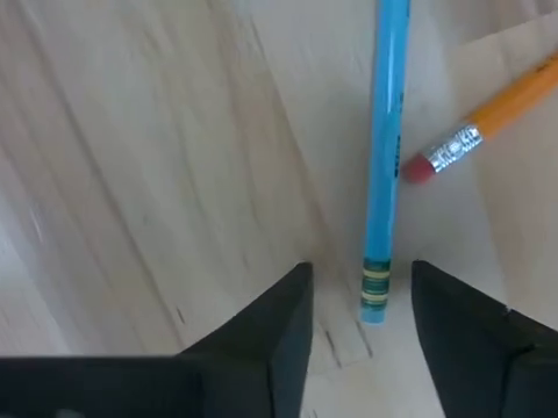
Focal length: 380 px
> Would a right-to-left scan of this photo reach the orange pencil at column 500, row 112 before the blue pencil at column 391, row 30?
yes
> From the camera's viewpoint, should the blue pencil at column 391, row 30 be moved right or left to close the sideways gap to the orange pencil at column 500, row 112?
right
